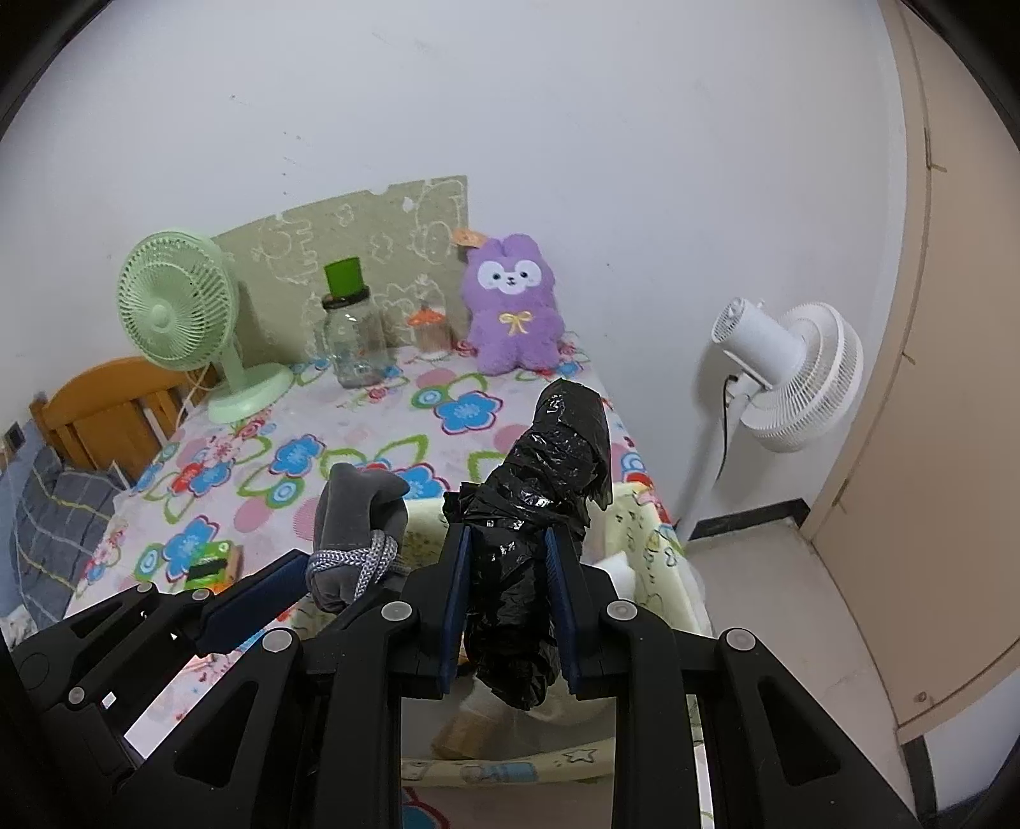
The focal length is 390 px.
If the camera pans right, will the green fan @ (196, 298) drift toward the middle of the frame?
No

If this image were projected onto a thin screen and watched from in front of the screen, would the purple plush rabbit @ (508, 280) appear to the right or left of the white floor fan @ (802, 361)?
Left

Approaching the white floor fan @ (802, 361) to sweep it over to the purple plush rabbit @ (508, 280): come at it from the left or right, in camera terms?
Right

Measured horizontally, which side edge of the photo is a longer distance from the green fan @ (196, 298): right or left?
Right

